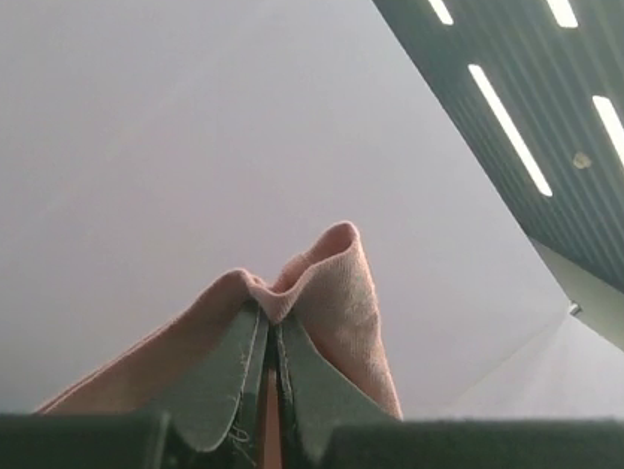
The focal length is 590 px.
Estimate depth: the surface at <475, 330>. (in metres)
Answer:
roughly 1.14 metres
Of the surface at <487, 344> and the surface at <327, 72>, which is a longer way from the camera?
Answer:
the surface at <487, 344>
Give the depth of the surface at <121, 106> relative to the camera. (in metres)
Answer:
roughly 0.78 metres
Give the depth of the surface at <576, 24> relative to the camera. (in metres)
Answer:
roughly 2.90 metres
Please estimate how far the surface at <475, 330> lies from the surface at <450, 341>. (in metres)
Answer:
roughly 0.06 metres
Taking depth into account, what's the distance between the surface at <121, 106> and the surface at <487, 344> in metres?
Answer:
roughly 0.81 metres
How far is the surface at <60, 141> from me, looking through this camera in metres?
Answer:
roughly 0.77 metres
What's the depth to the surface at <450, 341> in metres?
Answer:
roughly 1.13 metres
